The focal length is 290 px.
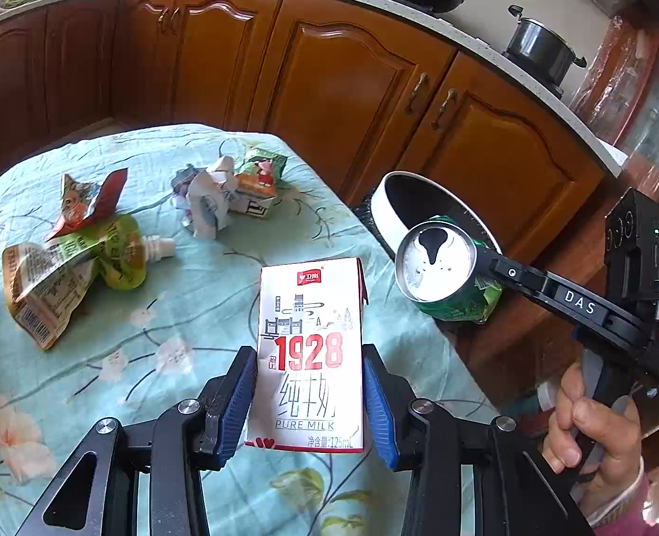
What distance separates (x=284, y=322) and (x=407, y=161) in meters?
0.668

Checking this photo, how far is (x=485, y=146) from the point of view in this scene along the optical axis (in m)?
0.570

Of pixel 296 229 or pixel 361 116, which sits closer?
pixel 296 229

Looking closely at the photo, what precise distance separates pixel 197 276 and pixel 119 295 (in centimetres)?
6.3

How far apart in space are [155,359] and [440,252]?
0.614 ft

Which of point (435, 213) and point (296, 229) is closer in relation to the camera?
point (296, 229)

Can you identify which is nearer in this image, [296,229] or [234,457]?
[234,457]

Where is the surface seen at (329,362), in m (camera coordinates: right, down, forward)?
(0.000, 0.037, 0.109)

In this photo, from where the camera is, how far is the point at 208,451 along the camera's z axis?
0.196 ft

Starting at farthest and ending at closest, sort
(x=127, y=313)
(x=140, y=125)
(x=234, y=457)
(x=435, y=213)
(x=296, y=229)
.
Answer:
1. (x=140, y=125)
2. (x=435, y=213)
3. (x=296, y=229)
4. (x=127, y=313)
5. (x=234, y=457)

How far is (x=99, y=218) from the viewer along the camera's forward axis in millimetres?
181

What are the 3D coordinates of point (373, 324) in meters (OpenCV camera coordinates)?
(0.036, 0.046, 0.234)

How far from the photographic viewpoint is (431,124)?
0.597m

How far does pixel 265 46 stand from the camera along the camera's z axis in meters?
0.621

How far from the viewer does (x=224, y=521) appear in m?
0.107

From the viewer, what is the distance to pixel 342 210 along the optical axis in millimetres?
319

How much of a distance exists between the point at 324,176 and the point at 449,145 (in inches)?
14.25

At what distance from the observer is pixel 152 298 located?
179 mm

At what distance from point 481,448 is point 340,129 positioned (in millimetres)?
763

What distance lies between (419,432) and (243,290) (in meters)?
0.172

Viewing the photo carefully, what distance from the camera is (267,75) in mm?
679

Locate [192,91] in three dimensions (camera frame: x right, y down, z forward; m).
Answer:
(-0.460, -0.623, 0.796)

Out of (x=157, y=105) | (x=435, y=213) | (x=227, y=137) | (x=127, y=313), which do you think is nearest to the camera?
(x=127, y=313)
